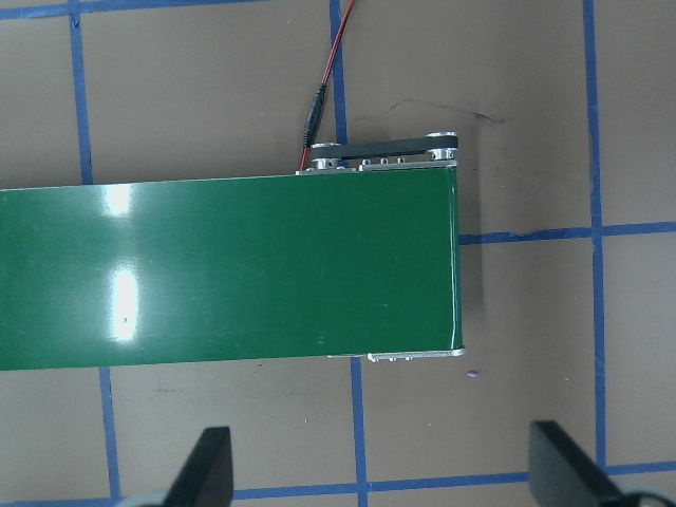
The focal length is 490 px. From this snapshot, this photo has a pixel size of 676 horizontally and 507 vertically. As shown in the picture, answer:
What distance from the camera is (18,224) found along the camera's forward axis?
40.0 cm

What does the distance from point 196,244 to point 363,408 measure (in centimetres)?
22.6

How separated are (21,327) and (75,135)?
7.13 inches

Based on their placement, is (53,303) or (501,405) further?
(501,405)

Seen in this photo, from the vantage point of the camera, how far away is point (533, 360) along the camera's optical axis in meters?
0.48

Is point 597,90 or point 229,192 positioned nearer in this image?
point 229,192

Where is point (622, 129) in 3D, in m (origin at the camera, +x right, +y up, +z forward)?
(0.266, 0.117, 0.462)

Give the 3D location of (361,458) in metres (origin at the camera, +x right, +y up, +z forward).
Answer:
(0.019, -0.203, 0.481)

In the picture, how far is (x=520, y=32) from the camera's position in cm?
45.5

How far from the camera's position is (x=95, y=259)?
15.86 inches

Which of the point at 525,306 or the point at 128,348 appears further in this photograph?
the point at 525,306

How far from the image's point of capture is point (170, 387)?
0.47 metres

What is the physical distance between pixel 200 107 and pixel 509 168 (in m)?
0.30

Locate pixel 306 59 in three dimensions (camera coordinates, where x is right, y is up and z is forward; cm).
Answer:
(-3.3, 18.0, 45.5)

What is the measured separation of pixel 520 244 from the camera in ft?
1.54

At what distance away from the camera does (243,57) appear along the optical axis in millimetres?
454

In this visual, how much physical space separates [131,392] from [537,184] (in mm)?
440

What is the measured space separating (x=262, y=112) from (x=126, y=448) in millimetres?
353

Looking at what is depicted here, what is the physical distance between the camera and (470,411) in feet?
1.57

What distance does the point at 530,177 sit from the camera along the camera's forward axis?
46.4cm

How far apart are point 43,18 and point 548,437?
0.53 metres
